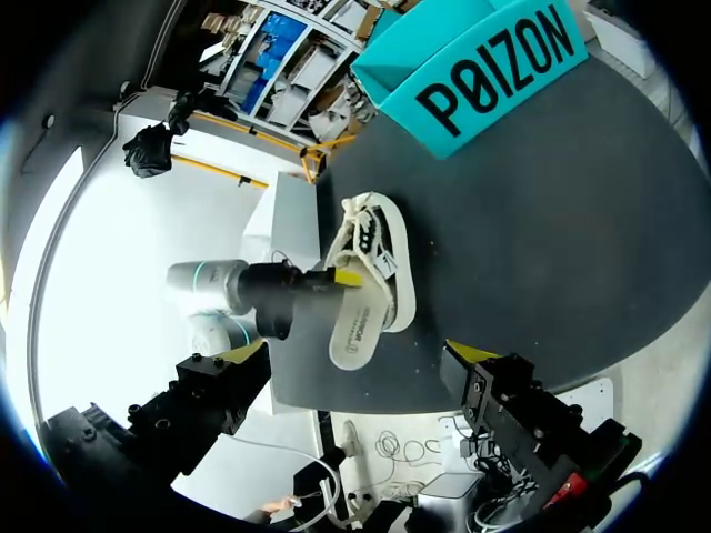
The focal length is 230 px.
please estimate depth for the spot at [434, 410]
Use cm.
Maybe 27 cm.

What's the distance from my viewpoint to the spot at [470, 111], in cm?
I'd estimate 26 cm.

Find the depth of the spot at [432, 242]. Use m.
It's roughly 0.35 m from the lens.

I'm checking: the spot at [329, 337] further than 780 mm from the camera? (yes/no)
no

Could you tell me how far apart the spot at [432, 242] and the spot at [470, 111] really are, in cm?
Close to 22 cm.

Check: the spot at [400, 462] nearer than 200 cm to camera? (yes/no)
yes

